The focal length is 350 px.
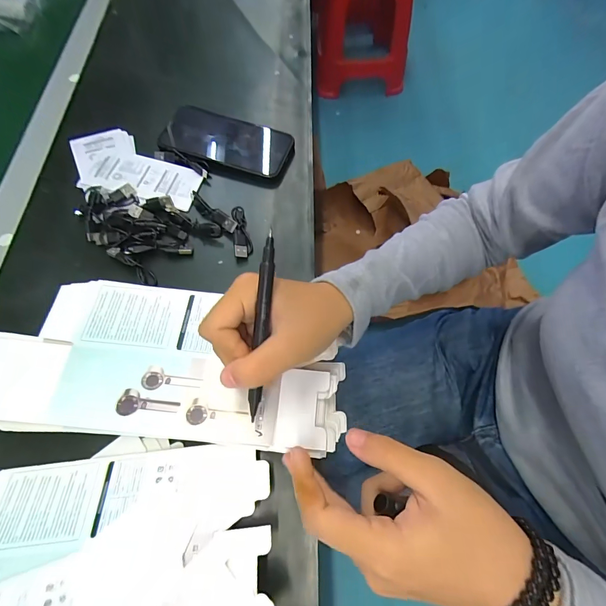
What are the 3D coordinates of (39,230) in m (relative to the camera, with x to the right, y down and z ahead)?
(-0.271, -0.075, 0.363)

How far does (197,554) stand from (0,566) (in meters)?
0.130

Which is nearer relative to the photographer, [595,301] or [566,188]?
[595,301]

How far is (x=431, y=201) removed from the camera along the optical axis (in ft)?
4.099

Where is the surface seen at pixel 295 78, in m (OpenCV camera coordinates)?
(-0.011, -0.312, 0.496)

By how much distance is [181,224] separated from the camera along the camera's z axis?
36.6cm

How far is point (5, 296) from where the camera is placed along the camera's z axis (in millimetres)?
336

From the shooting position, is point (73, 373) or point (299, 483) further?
point (73, 373)

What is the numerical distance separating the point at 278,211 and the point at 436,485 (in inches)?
11.64

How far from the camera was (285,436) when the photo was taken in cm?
25.0

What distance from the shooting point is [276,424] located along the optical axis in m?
0.253

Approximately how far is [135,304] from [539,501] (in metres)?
0.406

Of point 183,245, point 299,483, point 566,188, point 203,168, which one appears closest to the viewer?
point 299,483

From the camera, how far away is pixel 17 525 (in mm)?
241

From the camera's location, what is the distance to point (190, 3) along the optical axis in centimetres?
59.1

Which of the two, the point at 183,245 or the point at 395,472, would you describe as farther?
the point at 183,245

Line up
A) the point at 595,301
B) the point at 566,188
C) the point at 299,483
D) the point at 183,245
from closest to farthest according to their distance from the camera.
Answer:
the point at 299,483
the point at 595,301
the point at 566,188
the point at 183,245

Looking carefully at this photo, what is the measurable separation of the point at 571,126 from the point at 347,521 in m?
0.287

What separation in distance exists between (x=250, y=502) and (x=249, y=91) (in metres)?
0.484

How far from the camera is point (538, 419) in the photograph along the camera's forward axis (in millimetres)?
324

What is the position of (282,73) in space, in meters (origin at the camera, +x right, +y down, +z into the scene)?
(-0.028, -0.314, 0.488)

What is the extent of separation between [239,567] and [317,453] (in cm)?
8.1

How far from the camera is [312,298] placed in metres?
0.241
